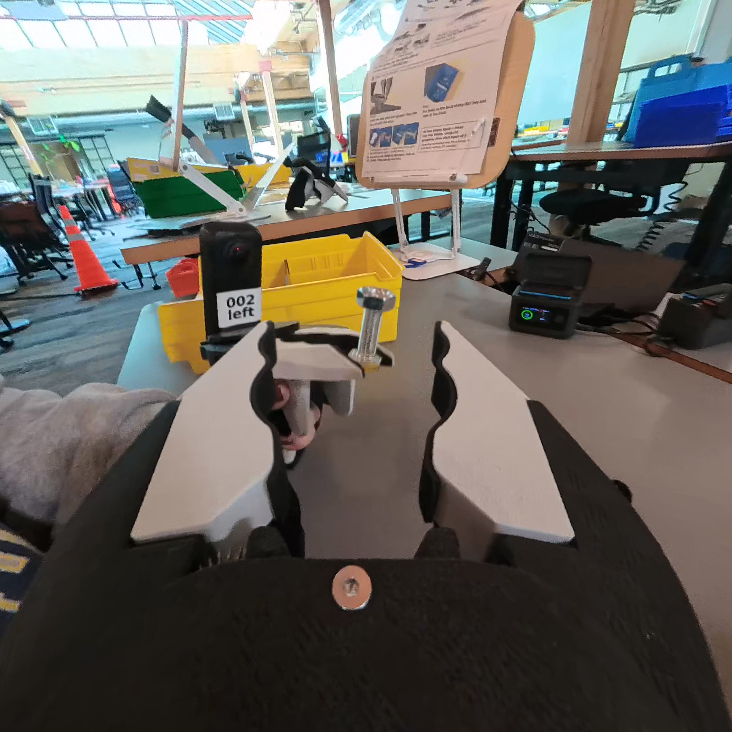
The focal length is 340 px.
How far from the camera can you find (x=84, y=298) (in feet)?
9.476

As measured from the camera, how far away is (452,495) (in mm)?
70

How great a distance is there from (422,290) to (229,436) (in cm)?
55.3

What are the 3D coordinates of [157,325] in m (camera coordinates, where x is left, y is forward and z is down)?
(0.364, 0.575, -0.073)

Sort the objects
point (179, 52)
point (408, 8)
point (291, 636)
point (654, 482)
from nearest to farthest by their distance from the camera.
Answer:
point (291, 636) → point (654, 482) → point (179, 52) → point (408, 8)

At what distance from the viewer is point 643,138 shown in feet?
4.674

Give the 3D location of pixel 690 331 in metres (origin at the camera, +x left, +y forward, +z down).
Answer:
(-0.350, 0.377, -0.039)

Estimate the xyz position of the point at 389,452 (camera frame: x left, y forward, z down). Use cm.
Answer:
(-2.0, 29.9, 7.4)

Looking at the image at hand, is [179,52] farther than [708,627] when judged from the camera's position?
Yes

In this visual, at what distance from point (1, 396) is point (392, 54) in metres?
0.786

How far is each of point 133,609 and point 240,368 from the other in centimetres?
6.3

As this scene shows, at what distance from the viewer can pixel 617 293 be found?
493mm

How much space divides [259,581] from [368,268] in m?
0.561

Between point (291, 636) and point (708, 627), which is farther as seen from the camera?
point (708, 627)

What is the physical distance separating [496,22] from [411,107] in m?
0.168

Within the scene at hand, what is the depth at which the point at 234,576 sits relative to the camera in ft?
0.171

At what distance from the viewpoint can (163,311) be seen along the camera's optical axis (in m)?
0.362

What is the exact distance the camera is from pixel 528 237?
2.094 ft

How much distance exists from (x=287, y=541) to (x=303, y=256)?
443mm

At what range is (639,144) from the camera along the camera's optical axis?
1.444 m

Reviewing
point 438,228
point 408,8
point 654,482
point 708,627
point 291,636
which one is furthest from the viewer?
point 438,228

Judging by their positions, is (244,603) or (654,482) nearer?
(244,603)

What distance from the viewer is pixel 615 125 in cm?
436.5
